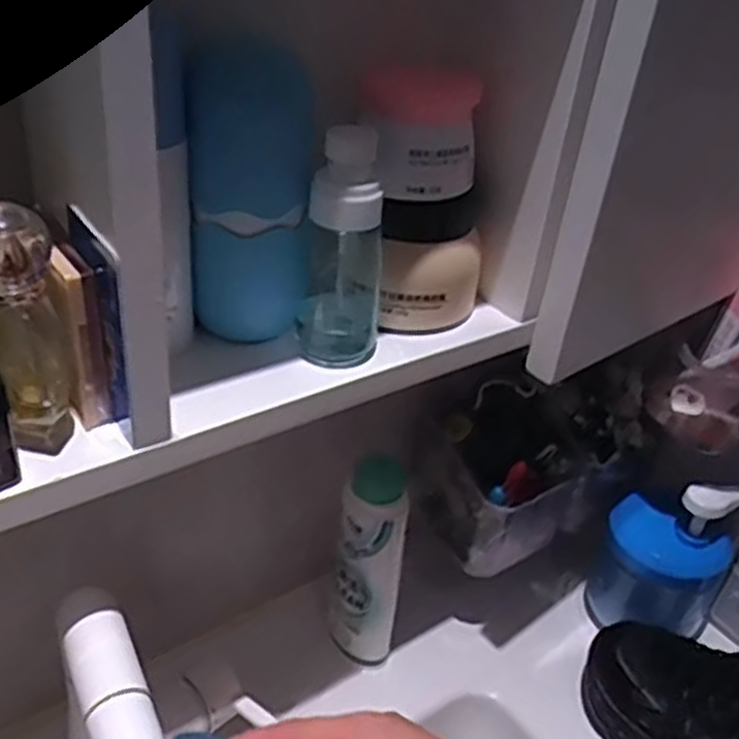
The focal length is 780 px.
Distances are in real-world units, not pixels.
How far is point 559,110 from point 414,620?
0.434 meters

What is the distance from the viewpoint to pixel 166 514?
551 mm

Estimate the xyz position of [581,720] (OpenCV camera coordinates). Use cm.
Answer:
(15.4, 25.5, 56.7)

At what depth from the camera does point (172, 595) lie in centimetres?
55.3

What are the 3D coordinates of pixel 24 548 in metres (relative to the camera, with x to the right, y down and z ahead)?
(-0.221, 0.114, 0.499)

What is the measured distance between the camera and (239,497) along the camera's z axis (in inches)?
22.59

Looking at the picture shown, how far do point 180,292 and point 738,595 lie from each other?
0.510 meters

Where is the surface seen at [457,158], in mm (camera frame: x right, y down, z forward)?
(42, -102, 376)

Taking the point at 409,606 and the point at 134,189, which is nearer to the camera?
the point at 134,189

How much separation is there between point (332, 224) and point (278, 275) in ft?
0.137

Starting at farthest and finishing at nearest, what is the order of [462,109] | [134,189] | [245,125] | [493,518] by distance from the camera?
[493,518] → [462,109] → [245,125] → [134,189]

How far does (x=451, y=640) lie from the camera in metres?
0.610

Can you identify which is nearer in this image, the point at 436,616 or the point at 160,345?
the point at 160,345

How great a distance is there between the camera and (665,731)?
519 millimetres

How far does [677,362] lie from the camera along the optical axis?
0.534m

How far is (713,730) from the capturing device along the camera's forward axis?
0.505m

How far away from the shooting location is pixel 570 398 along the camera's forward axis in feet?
1.969

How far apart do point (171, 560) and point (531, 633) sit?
0.289m

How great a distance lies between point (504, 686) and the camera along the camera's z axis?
0.582 m

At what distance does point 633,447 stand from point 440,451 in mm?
167

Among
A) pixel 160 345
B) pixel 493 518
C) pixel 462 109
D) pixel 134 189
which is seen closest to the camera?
pixel 134 189

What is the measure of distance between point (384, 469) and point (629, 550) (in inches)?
8.04

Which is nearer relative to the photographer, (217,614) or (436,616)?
(217,614)
